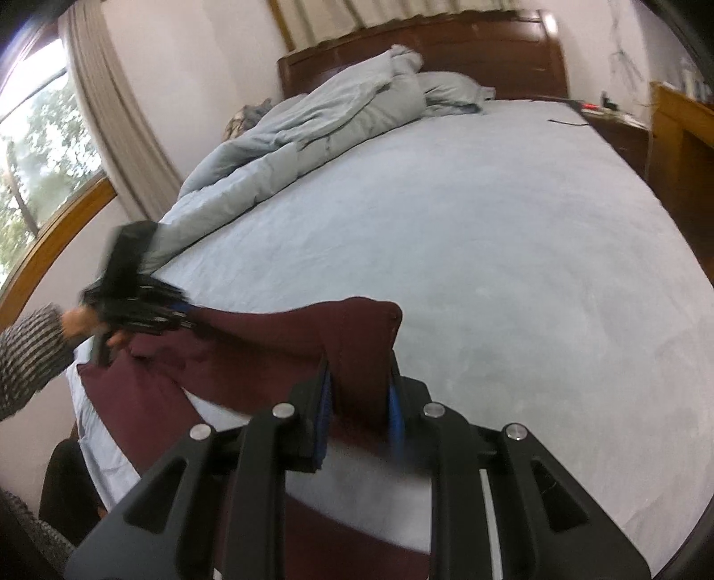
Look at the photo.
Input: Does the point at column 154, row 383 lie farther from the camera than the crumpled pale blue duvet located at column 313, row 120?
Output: no
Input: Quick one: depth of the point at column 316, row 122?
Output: 86.6 cm
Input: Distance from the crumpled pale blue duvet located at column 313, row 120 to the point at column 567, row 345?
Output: 103.8 cm
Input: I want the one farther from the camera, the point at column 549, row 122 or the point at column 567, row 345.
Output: the point at column 549, row 122
